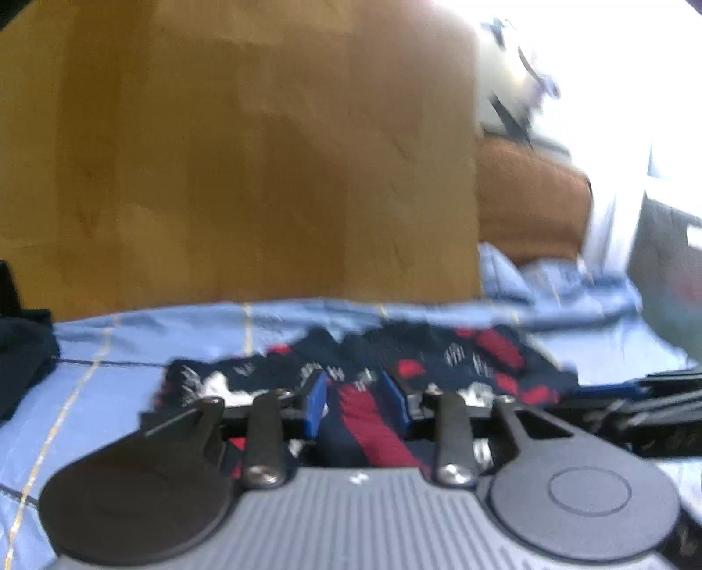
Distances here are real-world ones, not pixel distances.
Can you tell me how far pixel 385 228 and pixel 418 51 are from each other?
23.5 cm

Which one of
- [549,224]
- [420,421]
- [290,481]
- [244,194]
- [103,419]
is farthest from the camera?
[549,224]

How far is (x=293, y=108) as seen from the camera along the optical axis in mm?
308

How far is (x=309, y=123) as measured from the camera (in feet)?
1.051

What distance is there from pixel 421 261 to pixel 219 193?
0.253m

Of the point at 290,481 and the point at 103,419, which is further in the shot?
the point at 103,419

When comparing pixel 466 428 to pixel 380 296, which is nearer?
pixel 466 428

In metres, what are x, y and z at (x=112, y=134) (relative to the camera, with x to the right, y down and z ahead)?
(-0.263, -0.174, 0.246)

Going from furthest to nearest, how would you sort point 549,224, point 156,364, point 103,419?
1. point 549,224
2. point 156,364
3. point 103,419

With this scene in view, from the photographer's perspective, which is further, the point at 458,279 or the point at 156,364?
the point at 458,279

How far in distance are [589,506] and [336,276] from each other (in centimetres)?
36.0

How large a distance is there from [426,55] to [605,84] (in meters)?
0.429

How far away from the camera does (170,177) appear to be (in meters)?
0.289

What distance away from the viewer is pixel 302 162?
1.095 ft

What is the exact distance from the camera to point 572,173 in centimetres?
48.6

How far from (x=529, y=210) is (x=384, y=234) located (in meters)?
0.261

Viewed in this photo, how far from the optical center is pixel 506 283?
42.0cm

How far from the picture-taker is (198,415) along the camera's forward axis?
8.5 cm

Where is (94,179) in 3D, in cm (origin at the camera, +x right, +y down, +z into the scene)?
(-28.5, -12.8, 25.4)

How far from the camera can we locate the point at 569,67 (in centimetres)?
37.6

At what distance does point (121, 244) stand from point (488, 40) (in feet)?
1.797

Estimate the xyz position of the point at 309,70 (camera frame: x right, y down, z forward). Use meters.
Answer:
(-0.055, -0.246, 0.295)

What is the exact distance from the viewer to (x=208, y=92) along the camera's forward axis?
0.270 metres
